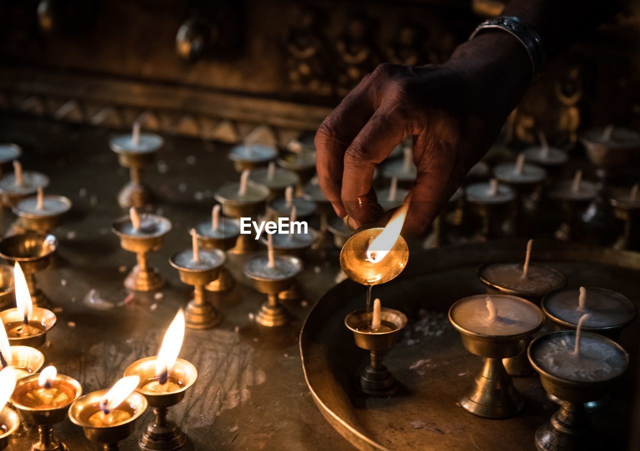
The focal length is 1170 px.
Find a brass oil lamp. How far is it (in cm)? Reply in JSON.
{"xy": [142, 245], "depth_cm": 87.6}
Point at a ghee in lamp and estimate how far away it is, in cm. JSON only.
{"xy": [579, 356], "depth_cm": 67.6}
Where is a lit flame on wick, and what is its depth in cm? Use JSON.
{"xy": [170, 347], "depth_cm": 71.0}
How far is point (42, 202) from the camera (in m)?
0.944
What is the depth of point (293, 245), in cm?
87.6
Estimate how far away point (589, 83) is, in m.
1.081
